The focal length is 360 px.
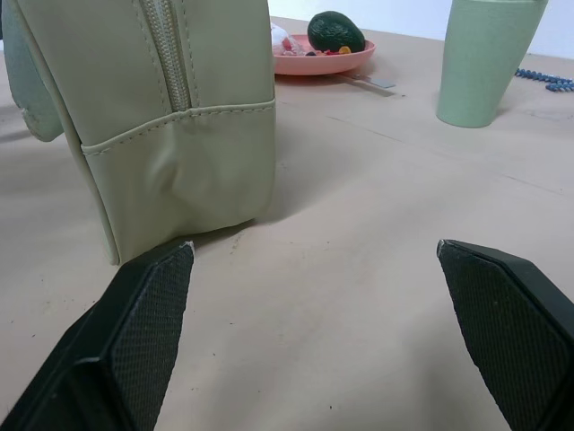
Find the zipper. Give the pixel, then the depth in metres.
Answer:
(169, 55), 0.142 metres

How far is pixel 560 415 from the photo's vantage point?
6.3cm

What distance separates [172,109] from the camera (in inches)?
6.07

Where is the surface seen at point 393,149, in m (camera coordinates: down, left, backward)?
(-0.054, -0.091, -0.289)

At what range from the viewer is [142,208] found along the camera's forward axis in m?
0.164

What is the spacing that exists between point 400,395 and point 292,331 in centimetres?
4.9

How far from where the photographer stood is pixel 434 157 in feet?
0.914

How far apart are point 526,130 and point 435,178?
5.56 inches

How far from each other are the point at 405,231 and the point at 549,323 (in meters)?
0.147

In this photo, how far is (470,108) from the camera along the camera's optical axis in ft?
1.029

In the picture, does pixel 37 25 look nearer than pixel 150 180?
Yes

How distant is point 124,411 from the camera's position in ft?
0.199

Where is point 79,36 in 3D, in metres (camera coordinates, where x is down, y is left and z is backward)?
(-0.063, 0.071, -0.122)

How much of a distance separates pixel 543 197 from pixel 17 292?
31.4 cm

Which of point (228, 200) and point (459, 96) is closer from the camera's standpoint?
point (228, 200)

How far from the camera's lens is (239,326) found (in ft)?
0.511

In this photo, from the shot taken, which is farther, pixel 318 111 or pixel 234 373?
pixel 318 111

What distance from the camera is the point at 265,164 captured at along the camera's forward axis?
189mm
